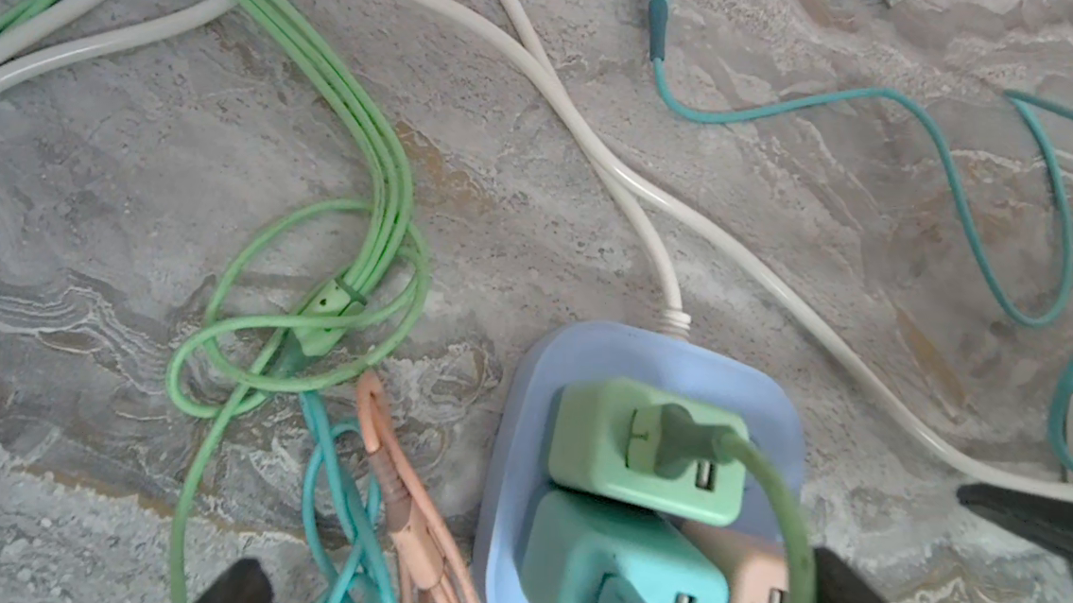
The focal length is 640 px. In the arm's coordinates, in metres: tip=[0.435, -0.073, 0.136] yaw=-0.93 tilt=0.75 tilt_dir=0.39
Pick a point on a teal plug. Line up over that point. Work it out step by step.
Teal plug: pixel (590, 542)
Spot straight below the gripper: (442, 485)
Error right in the picture: about 0.026 m
Error up in the picture: about -0.004 m
Picture right, in the arm's axes = (cos(yaw), sin(yaw)) = (cos(-0.93), sin(-0.93)) = (0.598, -0.802)
Picture up, in the arm's axes = (-sin(yaw), cos(yaw)) = (0.802, 0.598)
Move = error right * picture right + error up * picture up = 0.026 * (0.598, -0.802) + (-0.004) * (0.802, 0.598) = (0.012, -0.023) m
New position = tip + move = (0.435, -0.073) + (0.012, -0.023) = (0.447, -0.096) m
Distance to move = sqrt(0.012^2 + (-0.023)^2) = 0.026 m
Already lined up (within 0.02 m)? 0.026 >= 0.02, so no
